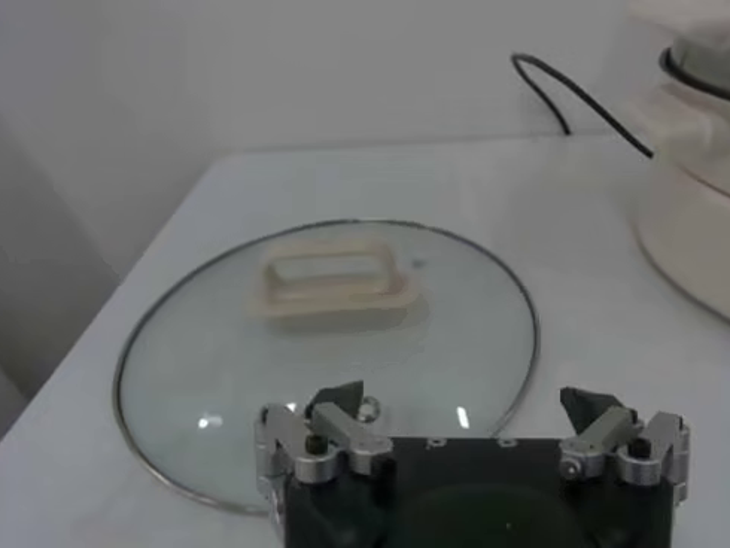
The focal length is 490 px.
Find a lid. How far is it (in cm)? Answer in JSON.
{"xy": [324, 350], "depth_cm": 32.4}
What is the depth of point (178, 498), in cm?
24.3
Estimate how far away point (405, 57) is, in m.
0.561
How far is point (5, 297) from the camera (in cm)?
67.3
